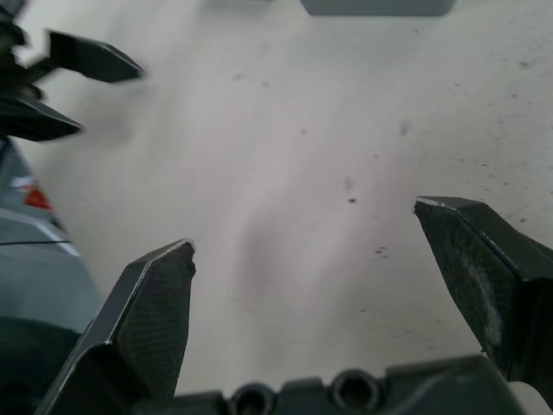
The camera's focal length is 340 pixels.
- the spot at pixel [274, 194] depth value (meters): 0.145
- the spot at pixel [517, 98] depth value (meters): 0.115
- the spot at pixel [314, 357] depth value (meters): 0.116
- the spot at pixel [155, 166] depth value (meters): 0.185
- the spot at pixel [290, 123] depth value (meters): 0.154
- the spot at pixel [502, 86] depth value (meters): 0.118
